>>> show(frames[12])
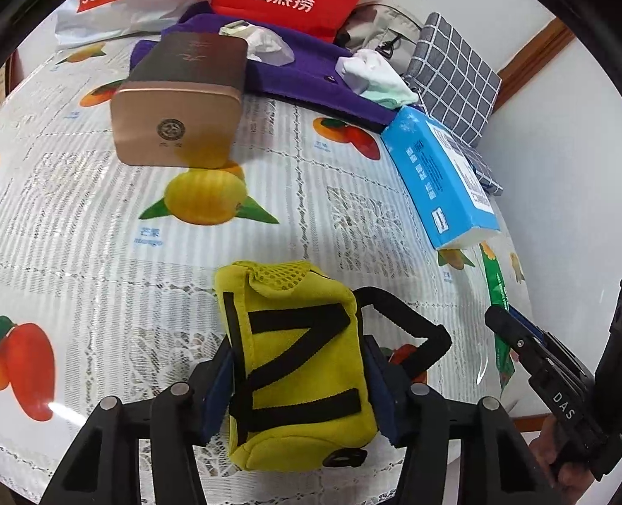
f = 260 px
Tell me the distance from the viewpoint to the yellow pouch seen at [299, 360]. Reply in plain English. In this image, the depth of the yellow pouch seen at [299, 360] is roughly 3.9 inches.
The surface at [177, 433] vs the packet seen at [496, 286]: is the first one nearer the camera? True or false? true
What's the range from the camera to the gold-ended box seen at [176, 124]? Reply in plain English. The camera depth at the gold-ended box seen at [176, 124] is 4.8 inches.
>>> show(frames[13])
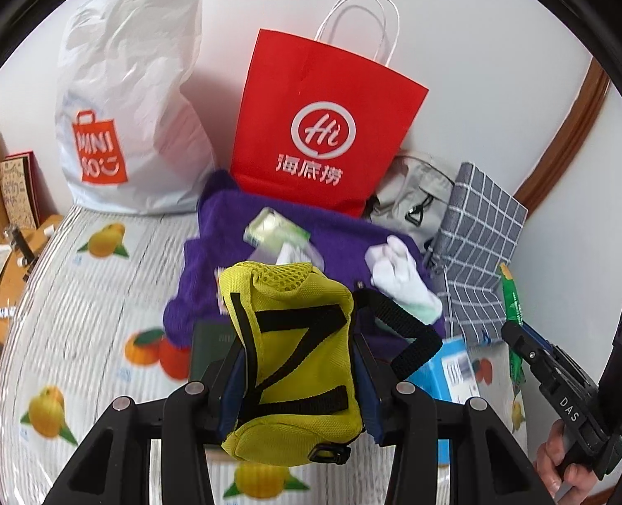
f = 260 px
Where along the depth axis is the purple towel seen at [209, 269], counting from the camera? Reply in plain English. The distance between the camera and the purple towel seen at [209, 269] comes out to 10.7 inches.
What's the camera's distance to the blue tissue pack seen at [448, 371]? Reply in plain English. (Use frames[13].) The picture puts the blue tissue pack seen at [448, 371] at a depth of 9.9 inches.
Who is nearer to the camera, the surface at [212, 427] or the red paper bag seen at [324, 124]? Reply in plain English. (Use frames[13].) Of the surface at [212, 427] and the red paper bag seen at [324, 124], nearest the camera position is the surface at [212, 427].
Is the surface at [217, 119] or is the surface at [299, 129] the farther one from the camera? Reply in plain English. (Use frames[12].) Between the surface at [217, 119] and the surface at [299, 129], the greater distance from the camera belongs to the surface at [299, 129].
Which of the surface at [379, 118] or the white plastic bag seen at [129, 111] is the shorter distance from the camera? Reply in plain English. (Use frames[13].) In the comparison between the surface at [379, 118] and the white plastic bag seen at [129, 111], the closer to the camera is the white plastic bag seen at [129, 111].
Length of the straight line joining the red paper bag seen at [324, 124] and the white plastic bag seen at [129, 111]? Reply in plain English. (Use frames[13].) The distance of the red paper bag seen at [324, 124] from the white plastic bag seen at [129, 111] is about 9.2 inches.
